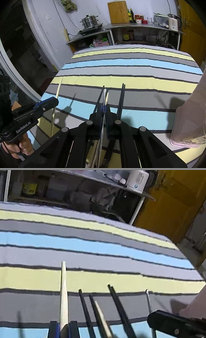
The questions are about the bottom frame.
What's the depth to the striped cloth near (16, 281)? Use a full sentence.
The photo places the striped cloth near (16, 281) at a depth of 21.8 centimeters.
In this picture, how far from the camera is the pale wooden chopstick near (64, 298)? Use a full sentence.
The pale wooden chopstick near (64, 298) sits 13.7 centimeters from the camera.
distance from camera to point (59, 214)? Tell me briefly.
By my estimate, point (59, 214) is 45.1 centimeters from the camera.
What distance separates point (50, 244) from the camera? Use a full sentence.
The distance between the camera and point (50, 244) comes out to 31.7 centimeters.
whether point (37, 173) is farther from the viewer than point (158, 228)
No.
